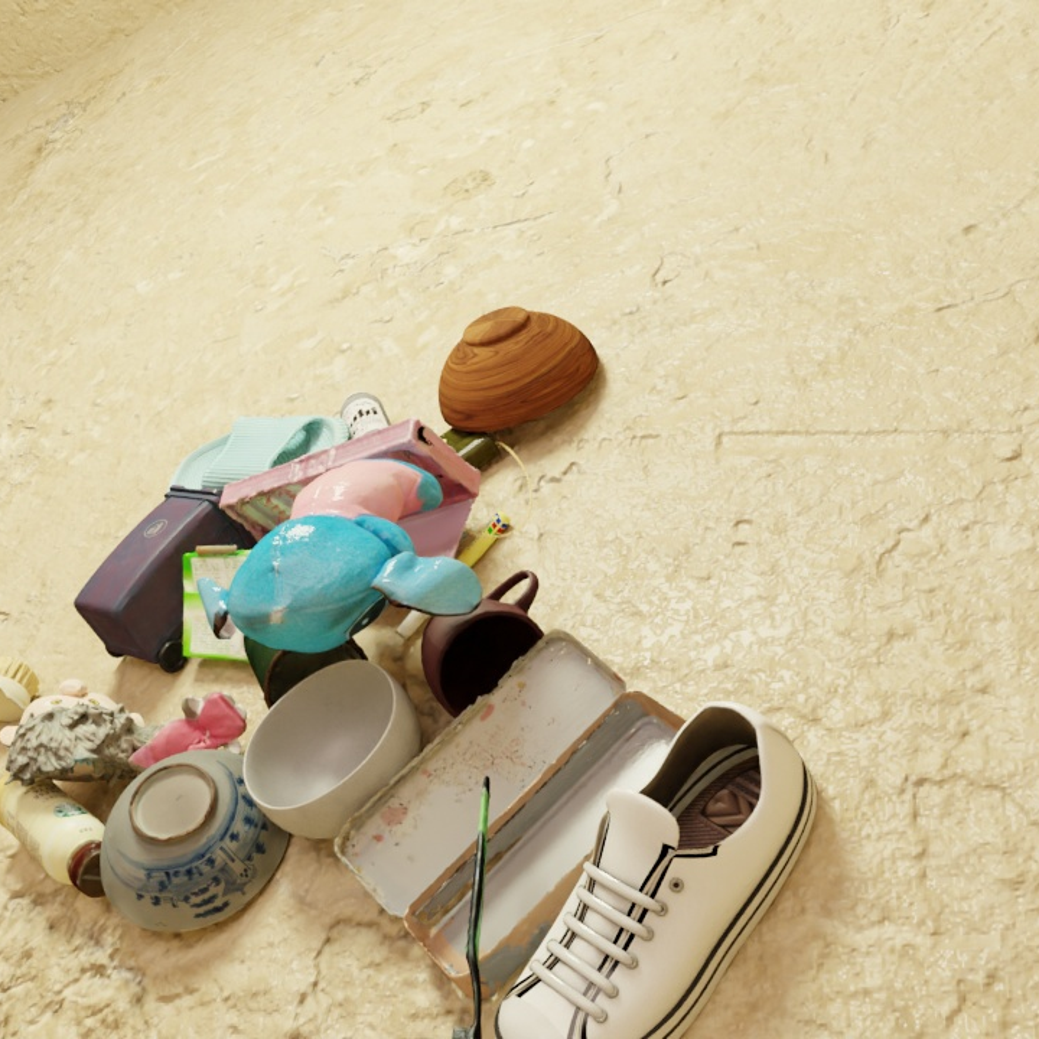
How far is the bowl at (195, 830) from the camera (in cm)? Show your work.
Endpoints: (101, 841), (289, 841)
Real span: about 13.8 cm
Span in the image = 289 - 101 = 188 px
Focal length: about 1320 px
Depth = focal length * real span / span in the image = 1320 * 13.8 / 188 = 96.9 cm
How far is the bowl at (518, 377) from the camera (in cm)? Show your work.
Endpoints: (441, 370), (597, 369)
Real span: about 13.8 cm
Span in the image = sqrt((597 - 441)^2 + (370 - 369)^2) = 156 px
Depth = focal length * real span / span in the image = 1320 * 13.8 / 156 = 116.8 cm
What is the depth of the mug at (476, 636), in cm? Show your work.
Endpoints: (420, 650), (539, 586)
Real span: about 9.6 cm
Span in the image = sqrt((539 - 420)^2 + (650 - 586)^2) = 135 px
Depth = focal length * real span / span in the image = 1320 * 9.6 / 135 = 93.9 cm
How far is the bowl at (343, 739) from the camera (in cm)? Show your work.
Endpoints: (395, 679), (263, 813)
Real span: about 13.4 cm
Span in the image = sqrt((395 - 263)^2 + (813 - 679)^2) = 188 px
Depth = focal length * real span / span in the image = 1320 * 13.4 / 188 = 94.1 cm
